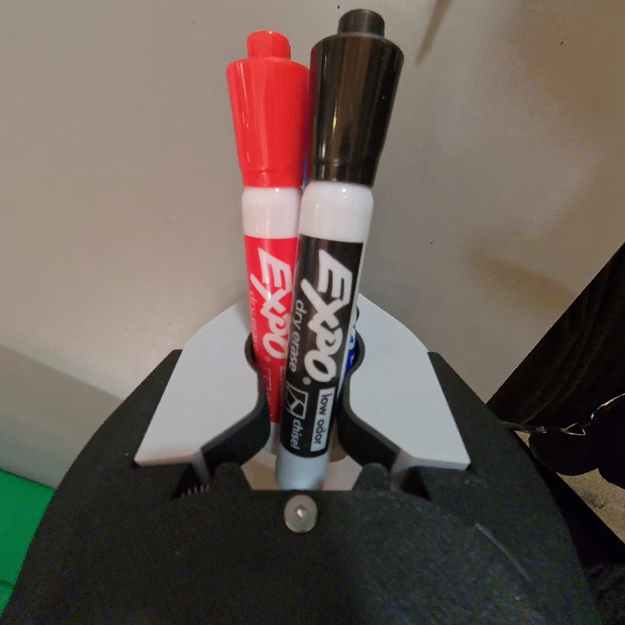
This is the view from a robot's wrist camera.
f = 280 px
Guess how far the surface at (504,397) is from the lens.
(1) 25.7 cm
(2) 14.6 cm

(1) 25.7 cm

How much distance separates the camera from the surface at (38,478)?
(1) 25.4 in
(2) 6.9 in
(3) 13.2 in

(2) 6.9 in

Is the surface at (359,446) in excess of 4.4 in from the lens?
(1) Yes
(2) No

(2) No

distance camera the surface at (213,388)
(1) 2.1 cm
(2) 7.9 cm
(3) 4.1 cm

(2) 7.9 cm

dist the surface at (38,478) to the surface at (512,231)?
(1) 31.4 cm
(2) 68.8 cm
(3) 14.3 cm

(1) 31.4 cm

